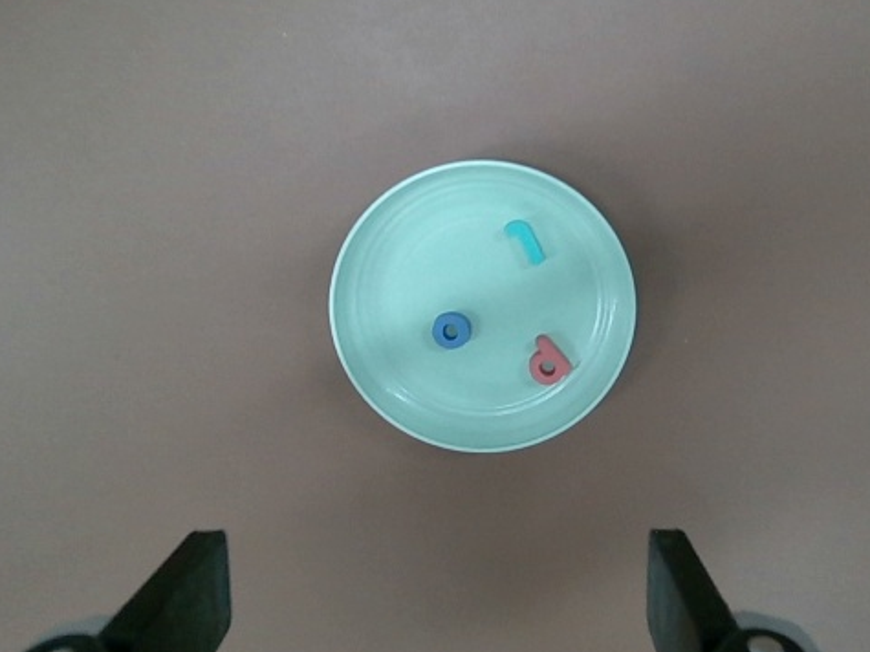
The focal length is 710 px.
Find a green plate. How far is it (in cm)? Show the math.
Location: (429, 251)
Endpoints: (330, 306), (634, 306)
Span in pixels = 634 - 330 = 304 px
Real span ~ 19.6 cm
Depth = focal length * real span / span in pixels = 710 * 19.6 / 304 = 45.8 cm
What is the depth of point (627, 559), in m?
0.531
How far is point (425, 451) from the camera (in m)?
0.510
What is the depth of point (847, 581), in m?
0.535
